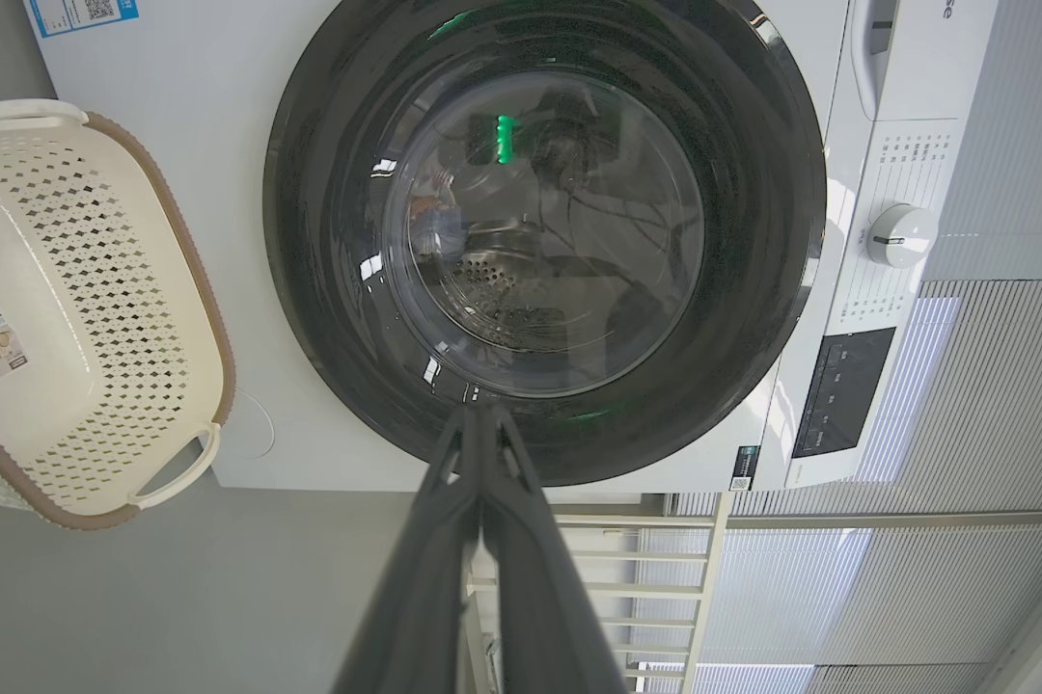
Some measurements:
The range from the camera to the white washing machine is 17.3 inches.
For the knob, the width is 2.0 inches.
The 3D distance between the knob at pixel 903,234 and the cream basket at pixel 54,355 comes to 29.7 inches.
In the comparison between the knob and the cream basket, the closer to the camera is the knob.
